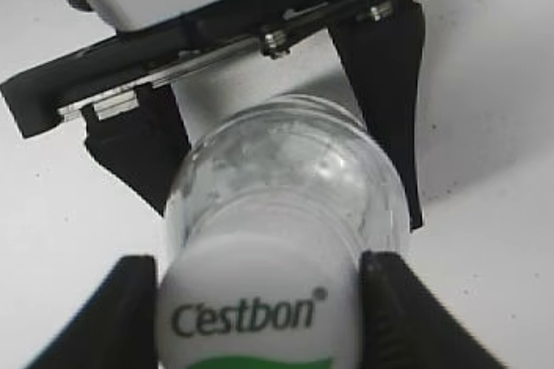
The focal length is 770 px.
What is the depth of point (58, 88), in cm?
22.9
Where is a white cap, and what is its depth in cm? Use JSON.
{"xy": [259, 330], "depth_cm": 10.6}
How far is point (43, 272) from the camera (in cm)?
30.6
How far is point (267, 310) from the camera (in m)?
0.105
